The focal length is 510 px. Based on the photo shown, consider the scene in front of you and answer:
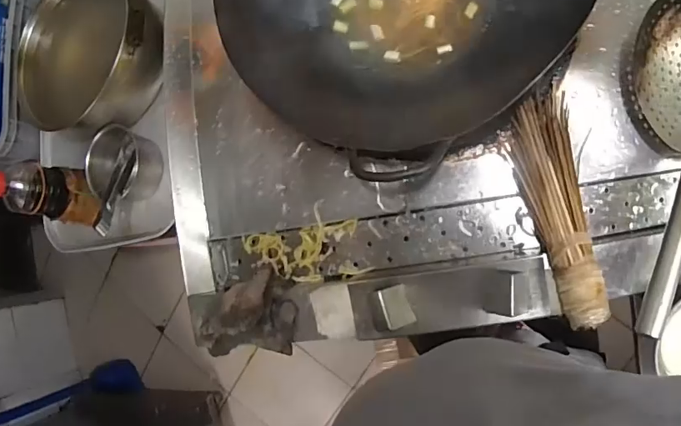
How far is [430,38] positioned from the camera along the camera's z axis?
1.935ft

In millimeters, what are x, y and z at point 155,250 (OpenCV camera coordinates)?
(-608, 126, 1583)

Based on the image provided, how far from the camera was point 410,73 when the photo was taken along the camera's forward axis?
1.972ft

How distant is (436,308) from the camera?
63.2cm

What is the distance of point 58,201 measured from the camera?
2.362 ft

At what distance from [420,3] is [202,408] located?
1359mm

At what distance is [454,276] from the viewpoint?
0.62 m

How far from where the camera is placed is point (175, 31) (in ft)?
2.49

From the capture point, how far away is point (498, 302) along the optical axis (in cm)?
61.3

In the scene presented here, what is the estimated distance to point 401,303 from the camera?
0.64m

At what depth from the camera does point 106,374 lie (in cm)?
162.7

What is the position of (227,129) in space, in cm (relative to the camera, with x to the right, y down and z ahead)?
(-17.5, -12.2, 75.9)

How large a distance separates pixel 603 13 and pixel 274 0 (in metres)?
0.44

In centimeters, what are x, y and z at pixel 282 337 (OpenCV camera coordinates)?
(-8.5, 17.1, 69.7)
